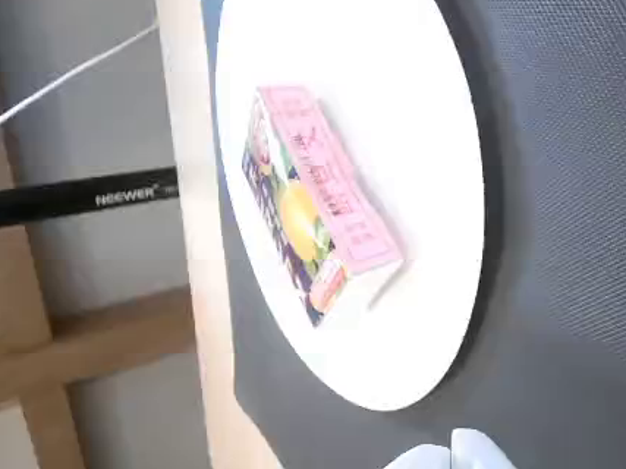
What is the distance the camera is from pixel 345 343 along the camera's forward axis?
21.0cm

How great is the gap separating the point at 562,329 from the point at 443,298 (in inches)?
1.44

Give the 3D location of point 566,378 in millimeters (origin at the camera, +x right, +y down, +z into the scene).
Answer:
(67, 38, 132)

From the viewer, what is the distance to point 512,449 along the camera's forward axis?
153 mm

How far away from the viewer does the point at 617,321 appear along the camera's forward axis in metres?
0.118

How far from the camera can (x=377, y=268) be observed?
0.171 m

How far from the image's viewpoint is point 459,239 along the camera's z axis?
0.145 metres

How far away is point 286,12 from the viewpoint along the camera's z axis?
0.625ft

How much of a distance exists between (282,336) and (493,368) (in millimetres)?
128

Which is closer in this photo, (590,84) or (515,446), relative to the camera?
(590,84)

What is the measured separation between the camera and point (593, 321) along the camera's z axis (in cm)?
12.2

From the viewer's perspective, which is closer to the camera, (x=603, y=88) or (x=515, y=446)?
(x=603, y=88)

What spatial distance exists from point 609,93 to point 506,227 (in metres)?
0.041

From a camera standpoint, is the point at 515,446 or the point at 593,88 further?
the point at 515,446

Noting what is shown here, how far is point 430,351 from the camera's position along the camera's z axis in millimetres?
166

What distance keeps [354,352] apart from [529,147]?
113 mm

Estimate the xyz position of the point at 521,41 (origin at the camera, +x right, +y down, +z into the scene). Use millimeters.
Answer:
(49, -46, 120)

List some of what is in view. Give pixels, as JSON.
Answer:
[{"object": "box", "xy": [317, 198]}, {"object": "black stand tube", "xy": [34, 210]}, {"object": "plate", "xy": [392, 68]}]
